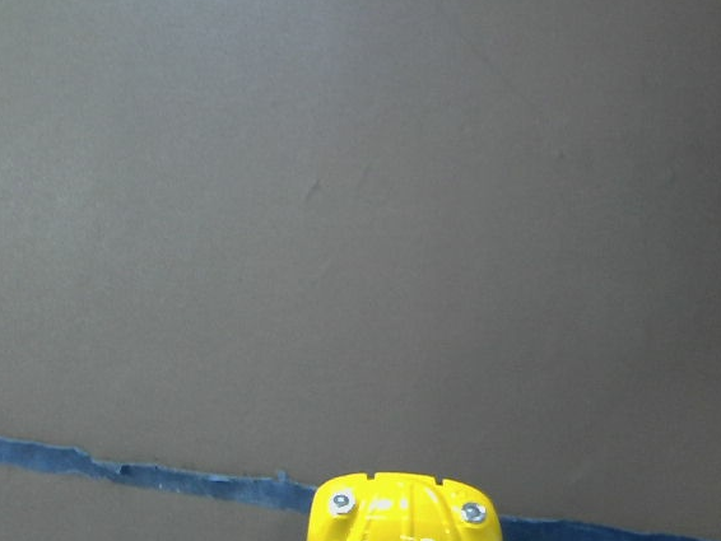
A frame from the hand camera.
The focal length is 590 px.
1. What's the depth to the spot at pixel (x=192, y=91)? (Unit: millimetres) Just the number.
235
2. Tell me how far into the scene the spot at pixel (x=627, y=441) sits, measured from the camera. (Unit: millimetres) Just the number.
193
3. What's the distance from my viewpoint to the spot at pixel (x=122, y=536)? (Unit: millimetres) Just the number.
196
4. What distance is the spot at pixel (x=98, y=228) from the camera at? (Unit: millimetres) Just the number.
223
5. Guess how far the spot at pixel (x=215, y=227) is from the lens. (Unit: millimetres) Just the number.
221
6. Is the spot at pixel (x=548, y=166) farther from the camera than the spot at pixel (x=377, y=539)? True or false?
true
